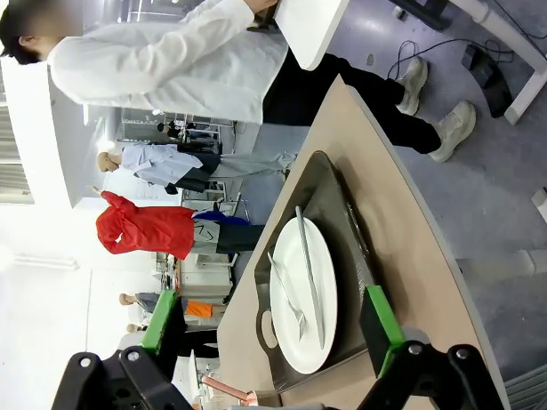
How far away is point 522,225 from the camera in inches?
34.06

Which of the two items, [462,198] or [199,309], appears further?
[199,309]

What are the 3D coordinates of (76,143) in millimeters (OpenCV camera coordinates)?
(-2849, -899, 4010)

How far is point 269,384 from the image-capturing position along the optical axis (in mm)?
670

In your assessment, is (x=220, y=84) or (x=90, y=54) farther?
(x=220, y=84)

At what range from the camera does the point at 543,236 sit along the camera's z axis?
78.2cm

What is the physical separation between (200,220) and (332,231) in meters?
2.26

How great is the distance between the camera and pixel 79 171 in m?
4.44

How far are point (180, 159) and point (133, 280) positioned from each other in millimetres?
3853

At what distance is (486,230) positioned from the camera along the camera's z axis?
1008mm

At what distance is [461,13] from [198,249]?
2489 mm

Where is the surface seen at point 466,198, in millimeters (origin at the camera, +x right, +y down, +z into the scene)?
(760, -28, 1112)

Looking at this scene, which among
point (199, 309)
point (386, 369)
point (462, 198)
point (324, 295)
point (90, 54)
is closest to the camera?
point (386, 369)

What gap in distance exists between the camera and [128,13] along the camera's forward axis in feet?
13.86

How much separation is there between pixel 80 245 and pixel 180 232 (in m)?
3.52

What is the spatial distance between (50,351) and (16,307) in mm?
978

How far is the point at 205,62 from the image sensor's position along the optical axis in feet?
2.55

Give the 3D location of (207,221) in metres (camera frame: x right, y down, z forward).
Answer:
(-0.538, 0.137, 2.594)

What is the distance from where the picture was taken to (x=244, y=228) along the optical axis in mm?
2697

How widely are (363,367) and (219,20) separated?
2.478ft

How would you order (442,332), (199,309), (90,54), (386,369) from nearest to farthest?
(386,369) < (442,332) < (90,54) < (199,309)

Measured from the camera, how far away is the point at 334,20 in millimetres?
532
